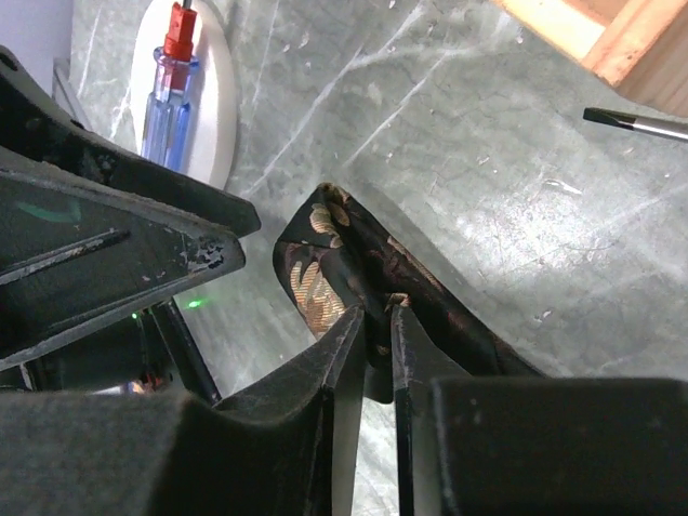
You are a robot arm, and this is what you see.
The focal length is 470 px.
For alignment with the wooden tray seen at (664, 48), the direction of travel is right.
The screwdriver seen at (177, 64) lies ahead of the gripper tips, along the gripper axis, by 13.2 centimetres.
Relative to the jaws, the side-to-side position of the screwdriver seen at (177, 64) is 10.0 centimetres to the left.
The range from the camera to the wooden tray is 6.6 centimetres.
